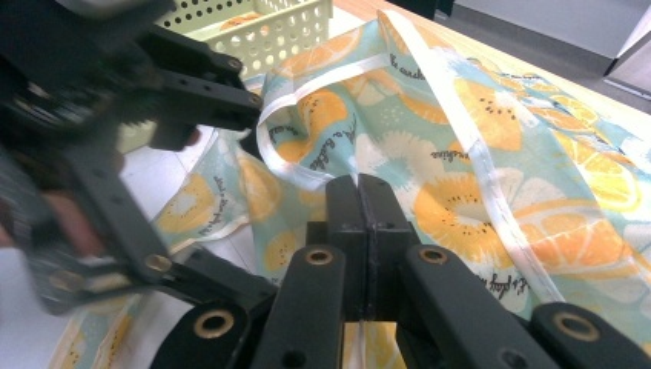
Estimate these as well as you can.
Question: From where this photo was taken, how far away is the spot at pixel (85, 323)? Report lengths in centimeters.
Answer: 22 centimeters

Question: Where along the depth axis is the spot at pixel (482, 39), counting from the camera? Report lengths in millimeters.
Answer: 1595 millimeters

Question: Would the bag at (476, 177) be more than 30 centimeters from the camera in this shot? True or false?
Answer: false

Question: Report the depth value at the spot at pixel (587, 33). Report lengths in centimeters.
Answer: 132 centimeters

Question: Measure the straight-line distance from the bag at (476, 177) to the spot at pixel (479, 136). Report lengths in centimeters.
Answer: 2 centimeters

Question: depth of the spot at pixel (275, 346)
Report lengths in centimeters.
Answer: 5 centimeters

